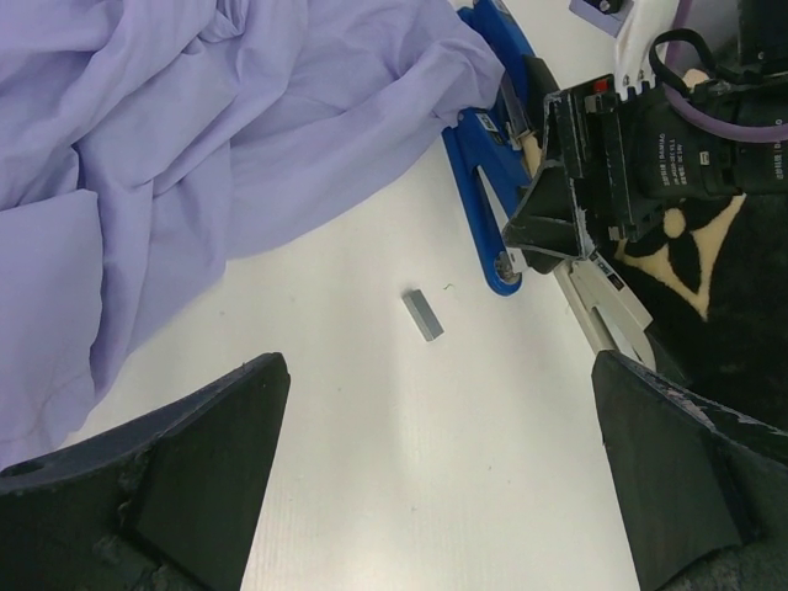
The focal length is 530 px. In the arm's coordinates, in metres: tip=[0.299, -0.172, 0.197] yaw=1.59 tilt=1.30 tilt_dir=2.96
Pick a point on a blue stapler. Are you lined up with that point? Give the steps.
Blue stapler: pixel (483, 140)
Spot straight below the gripper: (242, 429)
Error right in the image ≈ 0.144 m
Error up in the image ≈ 0.226 m
Image right, in the arm's axes = (cos(yaw), sin(yaw)) = (cos(1.59), sin(1.59)) = (-0.019, 1.000)
Image up, in the arm's axes = (-sin(yaw), cos(yaw)) = (-1.000, -0.019)
Move = error right × image right + error up × image up = 0.144 × (-0.019, 1.000) + 0.226 × (-1.000, -0.019) = (-0.229, 0.140) m
Goal = tip + move = (0.299, -0.172) + (-0.229, 0.140) = (0.070, -0.032) m
Length of the move = √((-0.229)² + 0.140²) = 0.268 m
Lined up (within 0.02 m)? 0.268 ≥ 0.02, so no
